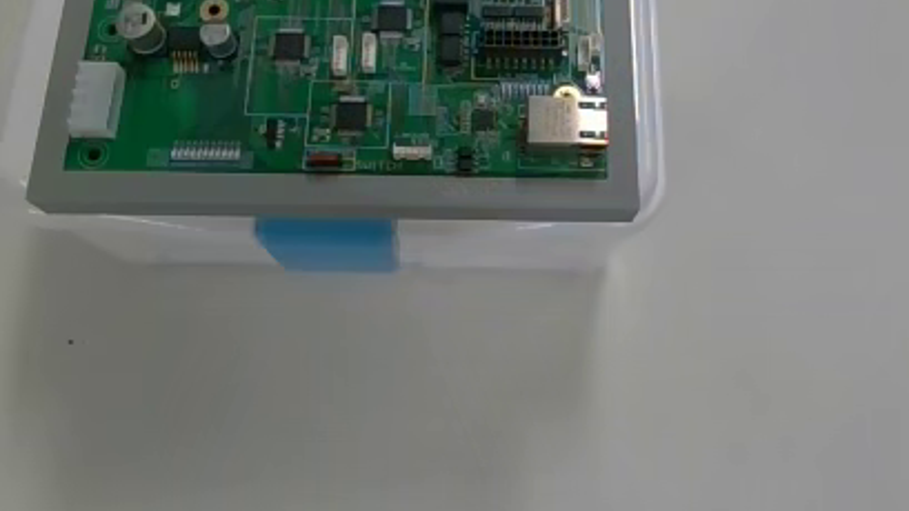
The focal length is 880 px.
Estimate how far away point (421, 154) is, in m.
0.28
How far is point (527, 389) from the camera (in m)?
0.40
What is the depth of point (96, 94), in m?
0.27
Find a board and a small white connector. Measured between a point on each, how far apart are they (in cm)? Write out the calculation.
Board: pixel (490, 25), depth: about 29.3 cm
Small white connector: pixel (98, 94), depth: about 27.4 cm
Gap across the image: about 12.5 cm
Depth gap = 29.3 - 27.4 = 1.9 cm
Total distance = sqrt(gap across the image^2 + depth gap^2) = sqrt(12.5^2 + 1.9^2) = 12.6 cm
